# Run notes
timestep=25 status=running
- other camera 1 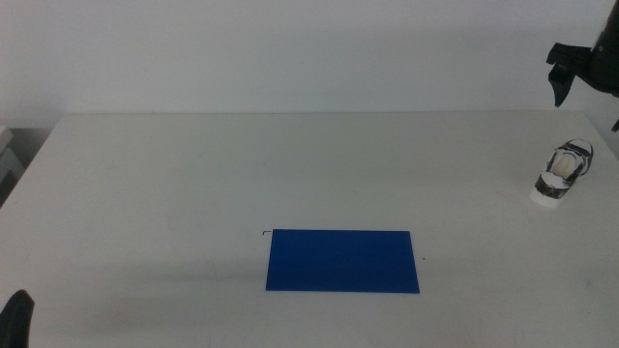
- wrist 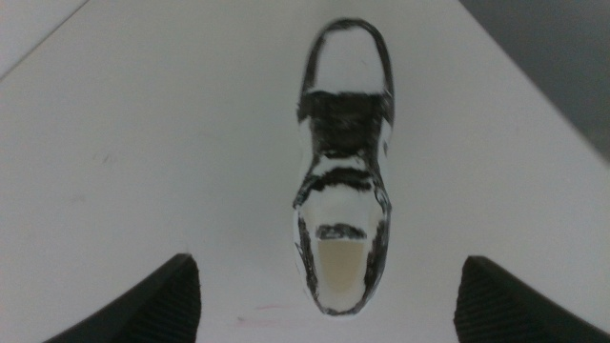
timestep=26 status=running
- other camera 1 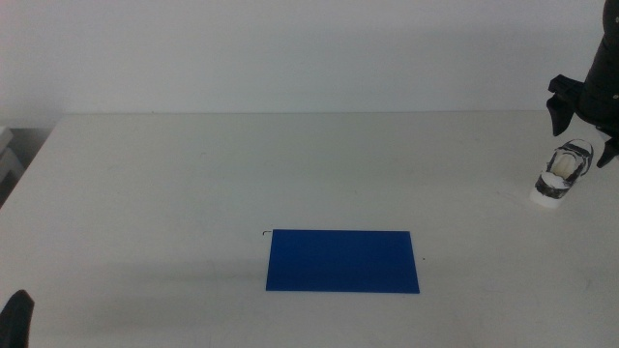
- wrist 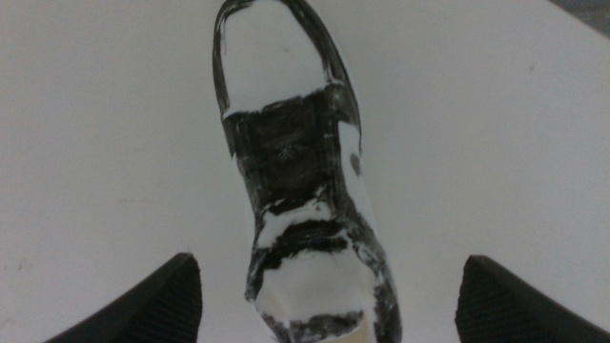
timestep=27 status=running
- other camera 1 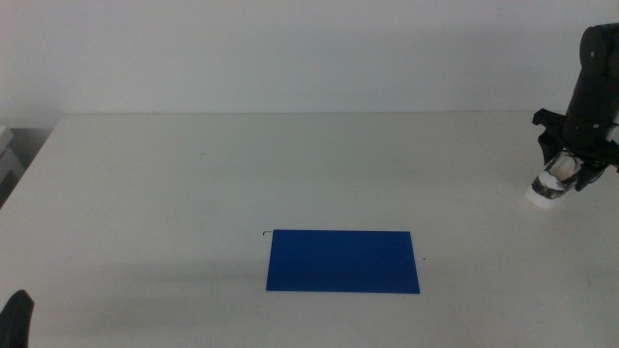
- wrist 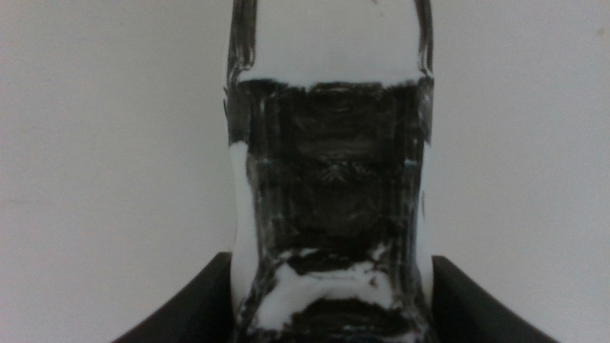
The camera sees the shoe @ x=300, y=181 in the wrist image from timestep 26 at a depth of 15.5 centimetres.
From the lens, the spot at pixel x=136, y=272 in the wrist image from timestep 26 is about 22.0 centimetres away.
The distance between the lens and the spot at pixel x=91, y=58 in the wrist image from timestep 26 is 20.5 centimetres.
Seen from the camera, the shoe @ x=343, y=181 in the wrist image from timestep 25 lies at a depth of 21.1 centimetres.
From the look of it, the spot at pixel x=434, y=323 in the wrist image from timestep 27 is 10.5 centimetres from the camera.
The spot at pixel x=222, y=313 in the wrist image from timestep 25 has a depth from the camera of 28.2 centimetres.
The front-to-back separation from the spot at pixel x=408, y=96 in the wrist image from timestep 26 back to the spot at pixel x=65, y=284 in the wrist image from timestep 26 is 3.0 centimetres.
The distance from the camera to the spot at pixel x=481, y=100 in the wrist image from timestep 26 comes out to 19.2 centimetres.
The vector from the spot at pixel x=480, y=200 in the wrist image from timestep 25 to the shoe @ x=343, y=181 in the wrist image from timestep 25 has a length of 10.5 centimetres.
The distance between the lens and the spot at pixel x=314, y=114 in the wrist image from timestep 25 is 23.2 centimetres.
